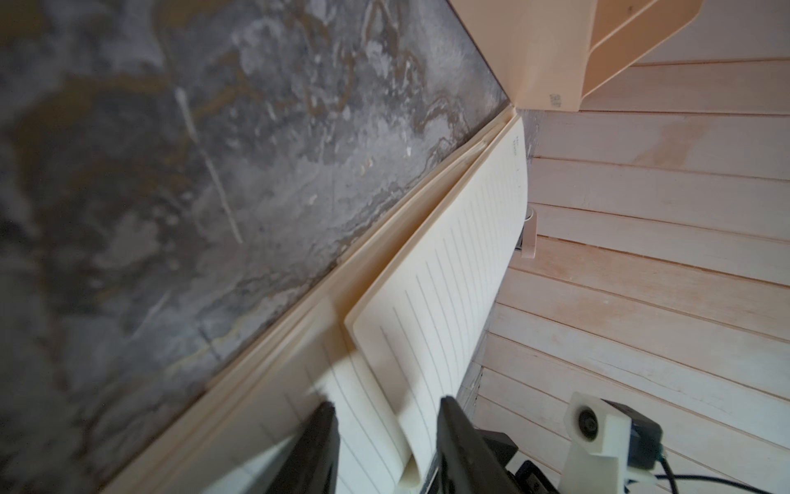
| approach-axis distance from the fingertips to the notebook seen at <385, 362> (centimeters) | 1 |
